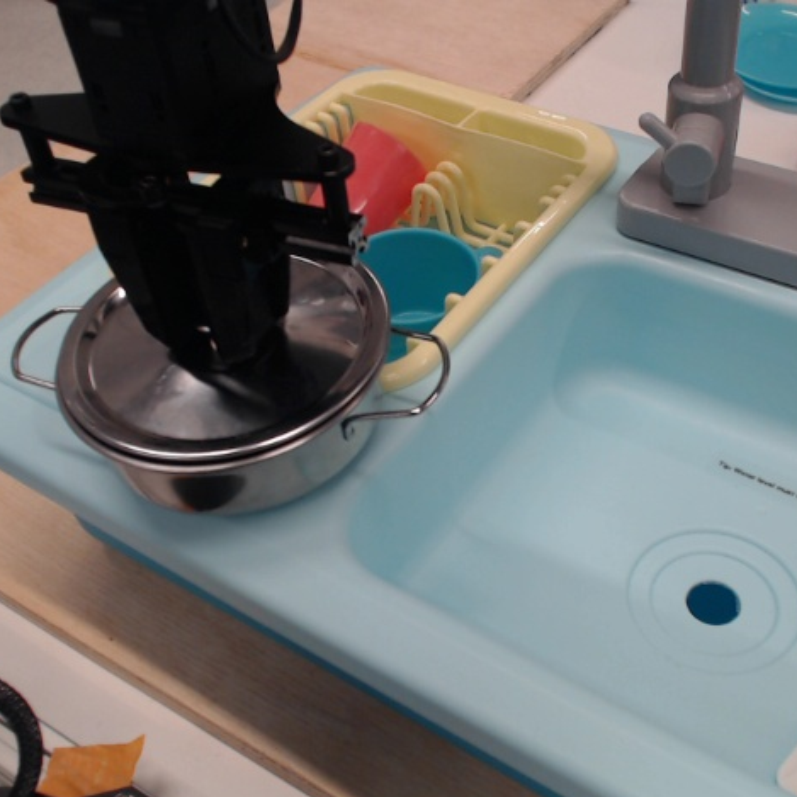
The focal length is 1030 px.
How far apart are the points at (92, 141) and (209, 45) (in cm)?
4.0
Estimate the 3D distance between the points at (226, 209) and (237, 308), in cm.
2.8
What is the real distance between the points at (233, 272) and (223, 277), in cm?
0.4
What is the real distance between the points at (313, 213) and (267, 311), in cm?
4.7
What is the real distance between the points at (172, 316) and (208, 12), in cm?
9.0
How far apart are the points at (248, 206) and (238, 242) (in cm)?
1.0
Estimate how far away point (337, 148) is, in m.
0.253
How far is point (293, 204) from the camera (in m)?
0.268
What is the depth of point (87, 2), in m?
0.232
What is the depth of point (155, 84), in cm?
24.0
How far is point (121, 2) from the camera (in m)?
0.228
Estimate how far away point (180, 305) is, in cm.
30.1
